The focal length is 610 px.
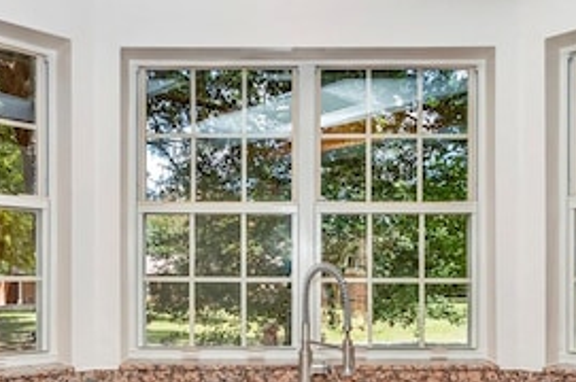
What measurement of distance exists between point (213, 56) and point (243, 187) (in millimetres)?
497

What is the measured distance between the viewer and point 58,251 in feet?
7.26

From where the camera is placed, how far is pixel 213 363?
214cm

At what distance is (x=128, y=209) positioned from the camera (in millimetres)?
2320

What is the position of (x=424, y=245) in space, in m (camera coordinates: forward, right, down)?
(2.31, 0.52, 0.21)

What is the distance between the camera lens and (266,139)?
2386mm

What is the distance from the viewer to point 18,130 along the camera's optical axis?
7.37 ft

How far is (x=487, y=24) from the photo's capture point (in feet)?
7.50

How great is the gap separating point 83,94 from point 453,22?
1.35 meters

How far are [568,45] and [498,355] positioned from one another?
3.76 feet

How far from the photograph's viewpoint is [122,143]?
2.27 metres

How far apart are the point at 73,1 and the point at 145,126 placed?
49 centimetres

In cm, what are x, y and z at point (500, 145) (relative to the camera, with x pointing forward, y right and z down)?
(225, 78, -16)

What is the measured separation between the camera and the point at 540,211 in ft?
7.08

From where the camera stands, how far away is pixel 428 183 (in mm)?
2343

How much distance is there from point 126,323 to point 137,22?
3.60ft

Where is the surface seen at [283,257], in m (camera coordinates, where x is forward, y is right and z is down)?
(2.31, -0.02, 0.26)

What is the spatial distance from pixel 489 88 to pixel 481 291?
2.50ft
